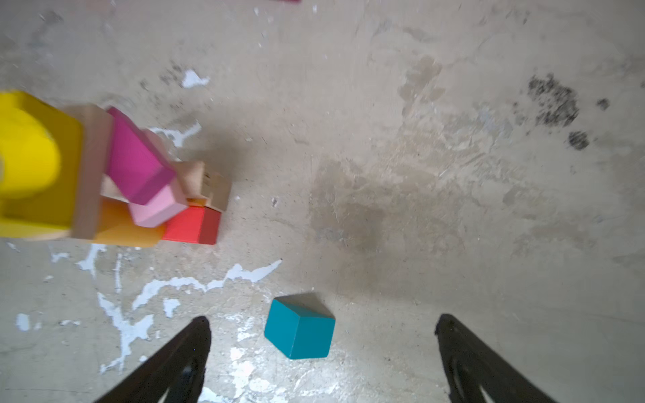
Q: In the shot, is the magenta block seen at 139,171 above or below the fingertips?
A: above
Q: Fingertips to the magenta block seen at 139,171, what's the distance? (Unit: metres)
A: 0.14m
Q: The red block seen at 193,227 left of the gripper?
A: yes
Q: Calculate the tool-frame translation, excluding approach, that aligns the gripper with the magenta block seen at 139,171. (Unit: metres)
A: 0.11m to the left, 0.04m up
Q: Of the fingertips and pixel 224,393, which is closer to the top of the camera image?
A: the fingertips
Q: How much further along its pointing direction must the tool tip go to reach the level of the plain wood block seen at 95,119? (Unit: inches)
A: 3in
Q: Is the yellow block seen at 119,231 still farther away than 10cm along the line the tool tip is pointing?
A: no
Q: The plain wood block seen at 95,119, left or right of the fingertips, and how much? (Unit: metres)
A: 0.14m to the left
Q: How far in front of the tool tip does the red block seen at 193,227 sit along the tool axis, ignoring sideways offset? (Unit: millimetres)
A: 99mm
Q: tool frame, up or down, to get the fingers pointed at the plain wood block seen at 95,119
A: up
